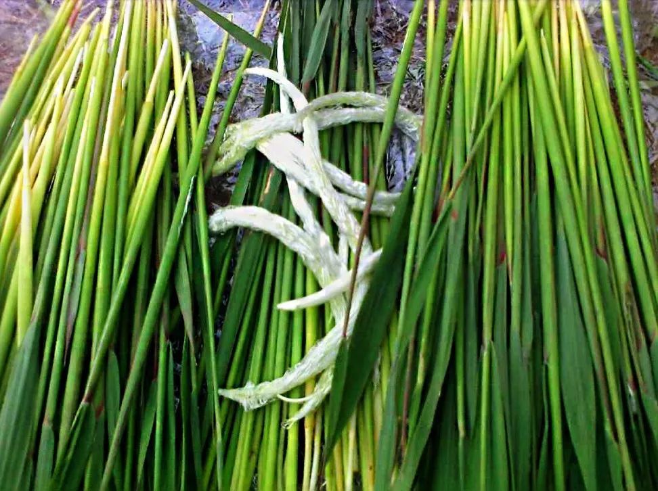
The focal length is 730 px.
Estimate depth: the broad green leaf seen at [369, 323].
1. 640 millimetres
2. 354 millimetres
2. 354 millimetres
